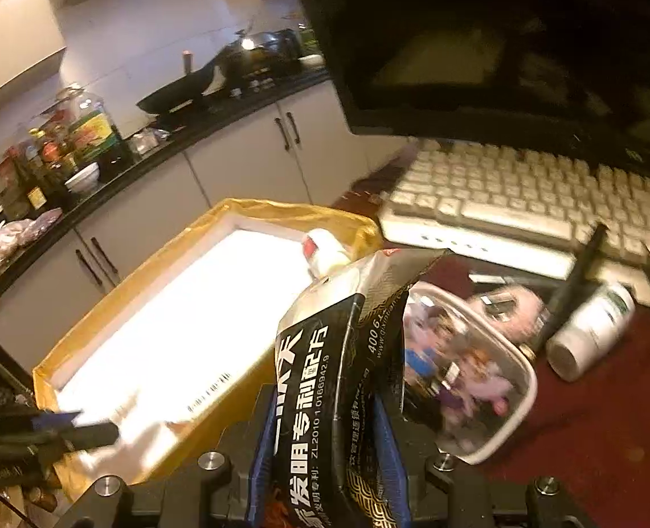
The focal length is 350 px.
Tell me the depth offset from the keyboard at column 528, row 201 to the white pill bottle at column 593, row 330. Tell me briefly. Estimated -4.5 inches.
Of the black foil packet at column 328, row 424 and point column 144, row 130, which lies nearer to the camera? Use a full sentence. Pretty sure it's the black foil packet at column 328, row 424.
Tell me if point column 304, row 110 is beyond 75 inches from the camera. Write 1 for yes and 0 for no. 0
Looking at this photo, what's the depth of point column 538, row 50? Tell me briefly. It's roughly 9.3 inches from the lens.
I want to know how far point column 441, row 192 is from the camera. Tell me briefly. Its depth is about 12.6 inches.
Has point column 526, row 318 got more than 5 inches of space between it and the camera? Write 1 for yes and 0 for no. 1
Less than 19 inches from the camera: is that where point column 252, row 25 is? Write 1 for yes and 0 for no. 0
